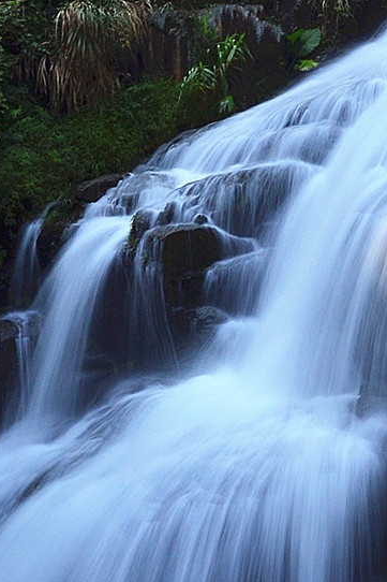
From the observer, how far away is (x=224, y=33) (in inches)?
540

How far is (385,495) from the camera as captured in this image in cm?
563

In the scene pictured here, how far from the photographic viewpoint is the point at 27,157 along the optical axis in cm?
1187

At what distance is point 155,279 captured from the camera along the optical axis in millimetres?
9071

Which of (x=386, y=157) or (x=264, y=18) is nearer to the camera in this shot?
(x=386, y=157)

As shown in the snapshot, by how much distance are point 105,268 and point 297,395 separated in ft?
9.30

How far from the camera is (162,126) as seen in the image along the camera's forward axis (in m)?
12.8

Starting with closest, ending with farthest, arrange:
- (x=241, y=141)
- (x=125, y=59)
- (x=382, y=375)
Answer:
(x=382, y=375), (x=241, y=141), (x=125, y=59)

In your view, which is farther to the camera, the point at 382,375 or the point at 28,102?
the point at 28,102

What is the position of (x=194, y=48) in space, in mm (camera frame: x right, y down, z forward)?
(40, -3435, 13573)

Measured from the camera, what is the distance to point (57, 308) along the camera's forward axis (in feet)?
31.8

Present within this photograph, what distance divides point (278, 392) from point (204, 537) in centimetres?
220

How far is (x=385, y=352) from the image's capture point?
720 centimetres

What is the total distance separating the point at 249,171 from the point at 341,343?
9.94ft

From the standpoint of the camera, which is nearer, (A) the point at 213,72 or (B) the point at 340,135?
(B) the point at 340,135

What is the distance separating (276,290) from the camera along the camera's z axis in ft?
28.7

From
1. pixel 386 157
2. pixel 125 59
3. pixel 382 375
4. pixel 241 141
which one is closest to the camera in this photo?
pixel 382 375

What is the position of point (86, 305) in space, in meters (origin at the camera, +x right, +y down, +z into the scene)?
(-1.09, 0.17, 9.46)

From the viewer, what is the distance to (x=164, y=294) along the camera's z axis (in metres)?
9.01

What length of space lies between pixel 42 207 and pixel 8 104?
89.6 inches

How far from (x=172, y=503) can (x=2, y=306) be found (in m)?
4.95

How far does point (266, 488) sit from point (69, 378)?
3599mm

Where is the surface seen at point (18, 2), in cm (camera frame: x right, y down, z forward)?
(-244, -402, 1359)
